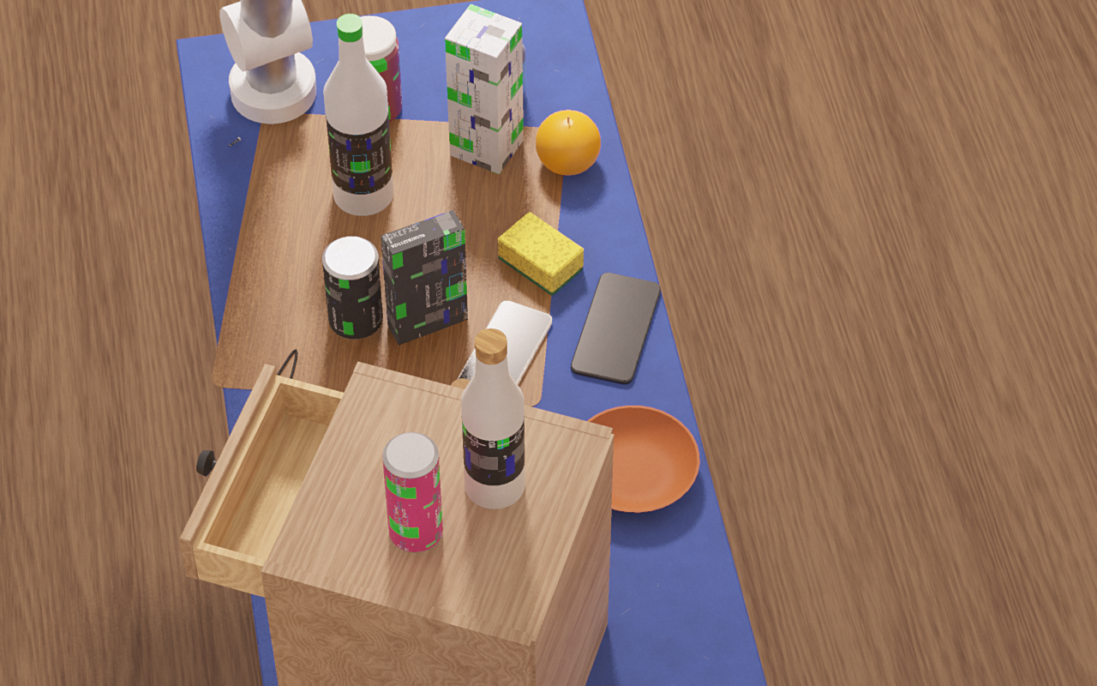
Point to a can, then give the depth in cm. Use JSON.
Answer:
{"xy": [352, 287], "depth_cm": 312.4}

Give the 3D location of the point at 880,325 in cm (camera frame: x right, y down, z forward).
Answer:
(52.3, -2.8, 419.7)

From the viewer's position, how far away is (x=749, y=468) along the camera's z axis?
13.214 feet

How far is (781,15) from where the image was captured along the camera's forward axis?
4.62 meters

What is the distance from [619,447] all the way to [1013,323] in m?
1.28

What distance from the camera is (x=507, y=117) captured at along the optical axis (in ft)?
10.88

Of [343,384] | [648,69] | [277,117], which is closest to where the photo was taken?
[343,384]

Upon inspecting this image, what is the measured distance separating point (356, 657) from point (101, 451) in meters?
1.49

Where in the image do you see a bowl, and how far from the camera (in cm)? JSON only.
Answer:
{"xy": [649, 457], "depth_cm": 309.7}

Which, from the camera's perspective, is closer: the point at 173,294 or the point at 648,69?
the point at 173,294

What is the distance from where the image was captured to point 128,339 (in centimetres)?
417.8

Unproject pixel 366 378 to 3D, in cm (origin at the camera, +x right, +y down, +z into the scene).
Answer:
(-18.6, 3.6, 272.3)

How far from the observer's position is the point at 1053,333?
418.7cm

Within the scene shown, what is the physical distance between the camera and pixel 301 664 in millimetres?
2699

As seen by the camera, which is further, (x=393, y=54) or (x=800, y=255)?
(x=800, y=255)

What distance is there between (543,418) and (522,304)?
562 millimetres

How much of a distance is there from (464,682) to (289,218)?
0.89 meters

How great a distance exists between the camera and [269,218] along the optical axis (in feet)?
10.91

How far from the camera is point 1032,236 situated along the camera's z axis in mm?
4309
